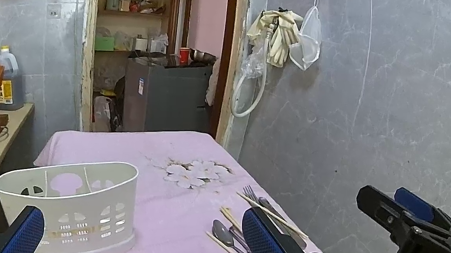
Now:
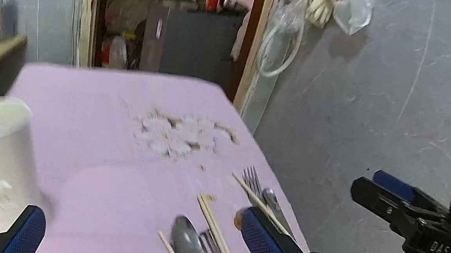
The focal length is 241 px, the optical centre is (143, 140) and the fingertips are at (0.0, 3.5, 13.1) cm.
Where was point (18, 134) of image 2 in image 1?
[136, 180]
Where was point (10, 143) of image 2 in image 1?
[132, 187]
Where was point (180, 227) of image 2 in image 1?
[218, 226]
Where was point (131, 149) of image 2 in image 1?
[165, 188]
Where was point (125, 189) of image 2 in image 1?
[175, 212]
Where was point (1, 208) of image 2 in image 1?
[116, 233]
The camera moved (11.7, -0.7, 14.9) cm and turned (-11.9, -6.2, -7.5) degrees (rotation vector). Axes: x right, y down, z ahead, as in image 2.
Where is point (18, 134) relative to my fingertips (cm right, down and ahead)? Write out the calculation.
In image 1: (136, 180)
Lens distortion: too large to triangulate
Depth ≈ 16.5 cm
Right of the camera ≈ -9.4 cm
Down from the camera ≈ -0.5 cm
Offset = (right, down, depth) - fingertips = (-9.4, -0.5, 16.5) - (0.0, 3.5, 13.1) = (-9.4, -4.0, 3.4) cm
Between the fingers? no
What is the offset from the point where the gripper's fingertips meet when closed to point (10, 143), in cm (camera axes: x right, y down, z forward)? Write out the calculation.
In image 1: (132, 187)
Lens distortion: too large to triangulate
Depth ≈ 16.2 cm
Right of the camera ≈ -10.0 cm
Down from the camera ≈ 0.3 cm
Offset = (right, down, depth) - fingertips = (-10.0, 0.3, 16.2) - (0.0, 3.5, 13.1) = (-10.0, -3.2, 3.1) cm
Between the fingers? no
